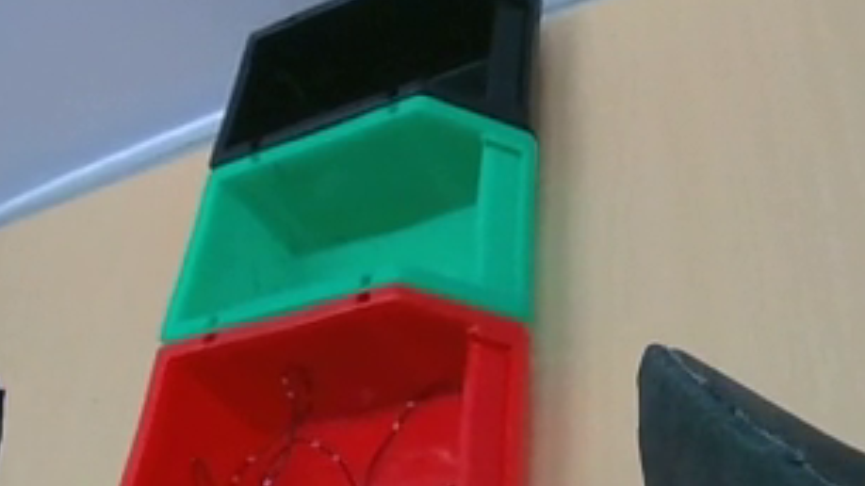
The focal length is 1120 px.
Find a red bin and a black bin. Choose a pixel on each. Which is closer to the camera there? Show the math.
Red bin: pixel (326, 456), depth ≈ 55.6 cm
Black bin: pixel (445, 26), depth ≈ 66.8 cm
Comparison: 55.6 < 66.8
Answer: red bin
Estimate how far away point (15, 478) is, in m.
0.692
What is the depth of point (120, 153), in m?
0.873
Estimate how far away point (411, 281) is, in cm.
49.5
